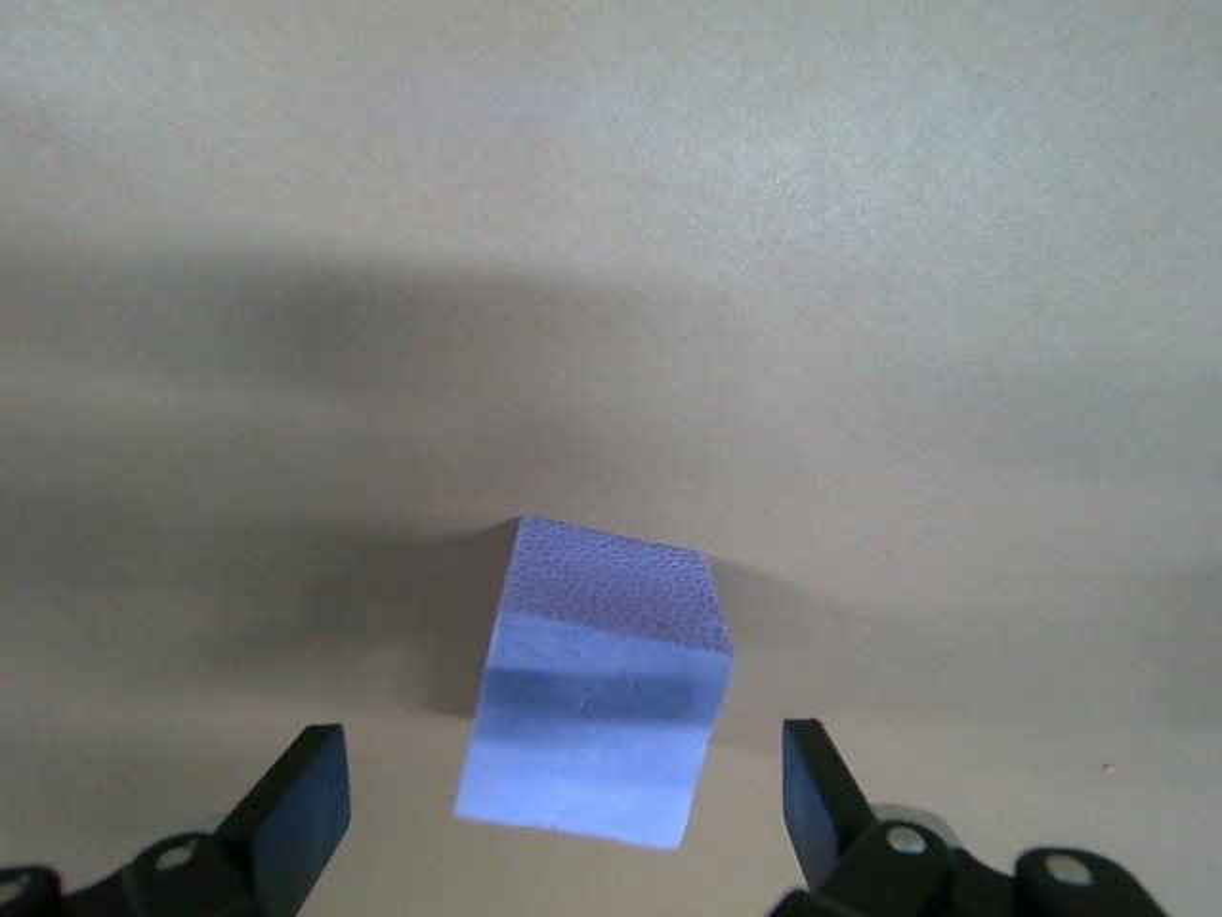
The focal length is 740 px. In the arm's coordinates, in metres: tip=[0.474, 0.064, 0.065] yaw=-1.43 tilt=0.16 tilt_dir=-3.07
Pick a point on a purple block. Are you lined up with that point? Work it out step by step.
Purple block: pixel (602, 679)
Where the gripper would land: (570, 697)
Gap right in the picture ≈ 0.008 m
Gap up in the picture ≈ 0.005 m
Picture right, in the arm's axes = (cos(yaw), sin(yaw)) = (cos(-1.43), sin(-1.43)) = (0.140, -0.990)
Picture up, in the arm's axes = (-sin(yaw), cos(yaw)) = (0.990, 0.140)
Move = gap right · picture right + gap up · picture up = 0.008 · (0.140, -0.990) + 0.005 · (0.990, 0.140) = (0.006, -0.007) m
Goal = tip + move = (0.474, 0.064) + (0.006, -0.007) = (0.480, 0.057) m
Distance to move = √(0.006² + (-0.007)²) = 0.009 m
Lined up (within 0.02 m)? 0.009 < 0.02, so yes
